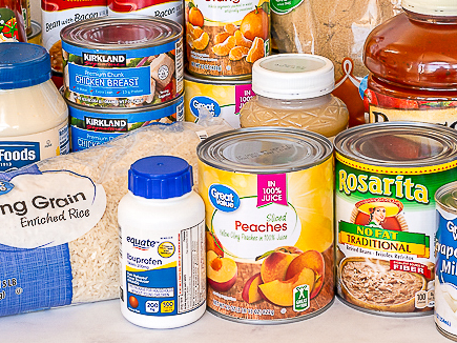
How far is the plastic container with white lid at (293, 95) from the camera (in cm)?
129.6
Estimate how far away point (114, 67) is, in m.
1.335
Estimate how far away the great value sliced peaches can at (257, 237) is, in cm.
113.0
